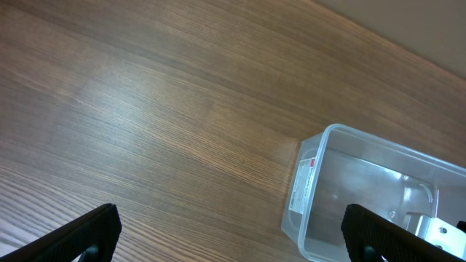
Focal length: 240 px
whats the distance gripper tips -> the container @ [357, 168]
Measure in centimeters. No need to be exact. Spell it out. Answer: Forty centimetres.
